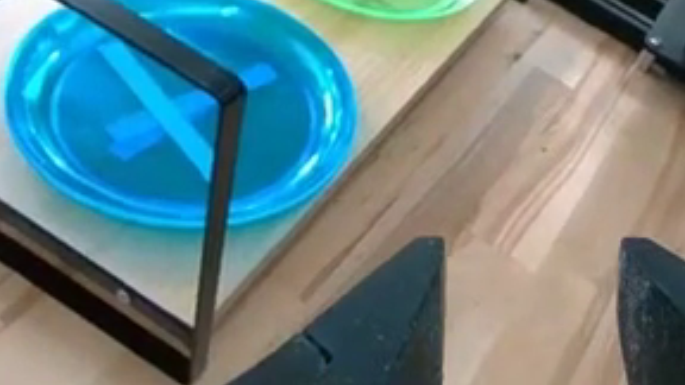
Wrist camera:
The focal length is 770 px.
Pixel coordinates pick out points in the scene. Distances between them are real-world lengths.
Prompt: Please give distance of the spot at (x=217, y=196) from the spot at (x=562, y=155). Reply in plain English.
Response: A string stretched from the spot at (x=217, y=196) to the spot at (x=562, y=155) would measure 30.5 cm.

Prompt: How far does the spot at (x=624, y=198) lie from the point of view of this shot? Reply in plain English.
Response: Relative to the camera, the spot at (x=624, y=198) sits at a depth of 48.2 cm.

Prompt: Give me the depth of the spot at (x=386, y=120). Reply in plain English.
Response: Looking through the camera, the spot at (x=386, y=120) is about 42.0 cm away.

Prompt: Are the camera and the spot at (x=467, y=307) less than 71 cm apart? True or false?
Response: true

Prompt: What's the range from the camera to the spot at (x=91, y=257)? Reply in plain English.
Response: From the viewpoint of this photo, the spot at (x=91, y=257) is 33.4 cm away.

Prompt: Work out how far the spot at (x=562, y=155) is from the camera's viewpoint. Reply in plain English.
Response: Relative to the camera, the spot at (x=562, y=155) sits at a depth of 49.7 cm.

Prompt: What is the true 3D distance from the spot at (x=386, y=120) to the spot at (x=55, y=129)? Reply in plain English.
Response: The spot at (x=386, y=120) and the spot at (x=55, y=129) are 16.0 cm apart.

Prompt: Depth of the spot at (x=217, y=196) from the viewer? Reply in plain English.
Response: The range from the camera to the spot at (x=217, y=196) is 25.5 cm.

